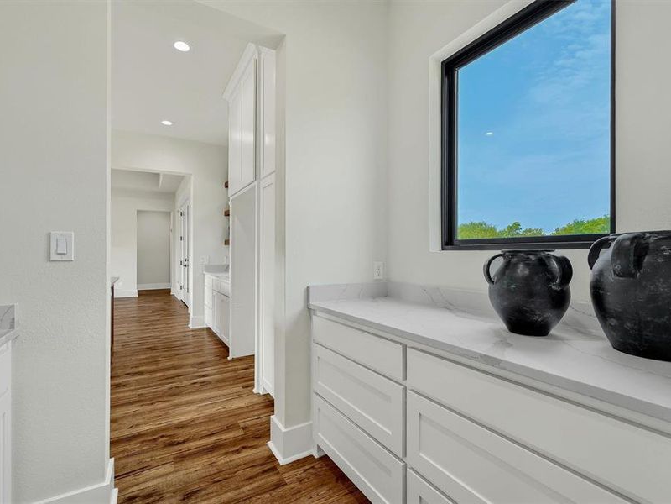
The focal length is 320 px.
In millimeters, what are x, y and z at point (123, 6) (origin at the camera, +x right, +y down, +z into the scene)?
(-1429, -1652, 2074)

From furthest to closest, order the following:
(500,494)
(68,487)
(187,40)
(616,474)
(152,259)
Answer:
(152,259)
(187,40)
(68,487)
(500,494)
(616,474)

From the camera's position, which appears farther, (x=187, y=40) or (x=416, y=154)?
(x=187, y=40)

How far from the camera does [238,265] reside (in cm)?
327

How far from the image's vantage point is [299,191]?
1.77 metres

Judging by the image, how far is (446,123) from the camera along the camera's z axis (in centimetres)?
187

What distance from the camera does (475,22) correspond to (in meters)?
1.61

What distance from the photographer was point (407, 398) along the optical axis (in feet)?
3.89

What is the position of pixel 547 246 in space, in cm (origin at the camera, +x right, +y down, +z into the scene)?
(90, -2, 140)

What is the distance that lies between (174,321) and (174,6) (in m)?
4.61

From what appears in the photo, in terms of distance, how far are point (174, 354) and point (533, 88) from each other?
12.6ft

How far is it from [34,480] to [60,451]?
0.12 meters

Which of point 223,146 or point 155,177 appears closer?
point 223,146

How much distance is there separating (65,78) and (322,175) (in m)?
1.22

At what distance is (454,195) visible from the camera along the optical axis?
187cm

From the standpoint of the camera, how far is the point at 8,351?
1.15m

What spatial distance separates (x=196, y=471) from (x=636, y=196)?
2257 millimetres

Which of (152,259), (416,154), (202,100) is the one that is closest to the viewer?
(416,154)

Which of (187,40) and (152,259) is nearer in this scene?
(187,40)

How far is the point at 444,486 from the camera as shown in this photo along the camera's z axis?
1.05m

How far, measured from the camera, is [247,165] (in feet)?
9.16

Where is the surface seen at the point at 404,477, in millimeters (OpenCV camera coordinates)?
(256, 843, 1204)

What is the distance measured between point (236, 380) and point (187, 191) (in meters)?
3.81
